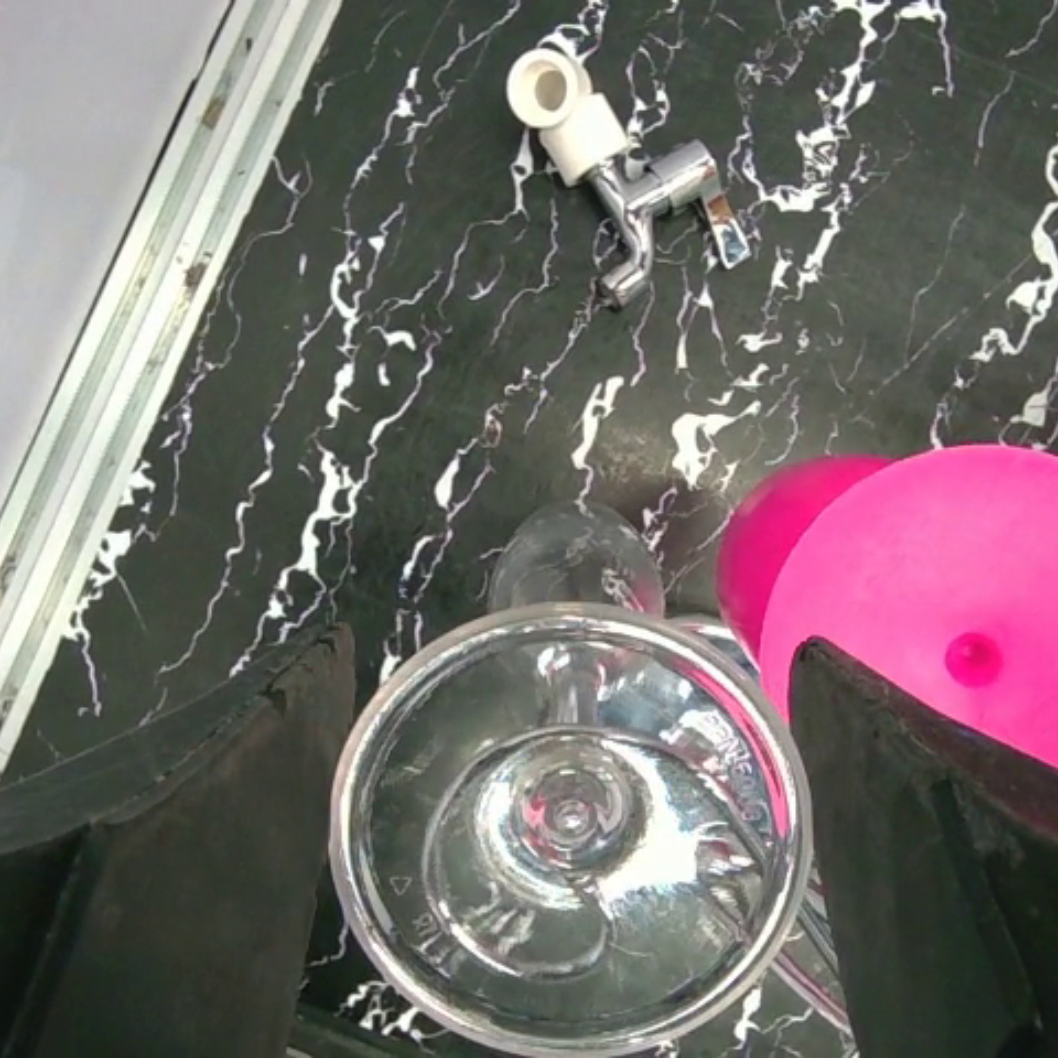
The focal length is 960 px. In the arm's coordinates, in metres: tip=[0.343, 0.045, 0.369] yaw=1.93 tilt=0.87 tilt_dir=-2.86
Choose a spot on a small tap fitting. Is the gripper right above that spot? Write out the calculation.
Small tap fitting: at (558, 104)
Where the gripper would land: (569, 651)
Error right in the image: about 0.017 m
Error up in the image: about 0.223 m
Image right, in the arm's axes = (cos(yaw), sin(yaw)) = (cos(1.93), sin(1.93)) = (-0.352, 0.936)
Image up, in the arm's axes = (-sin(yaw), cos(yaw)) = (-0.936, -0.352)
Move = error right * image right + error up * image up = 0.017 * (-0.352, 0.936) + 0.223 * (-0.936, -0.352) = (-0.215, -0.063) m
Target = tip + move = (0.343, 0.045) + (-0.215, -0.063) = (0.128, -0.018) m
Distance to move = sqrt((-0.215)^2 + (-0.063)^2) = 0.224 m
Lined up (within 0.02 m)? 0.224 >= 0.02, so no
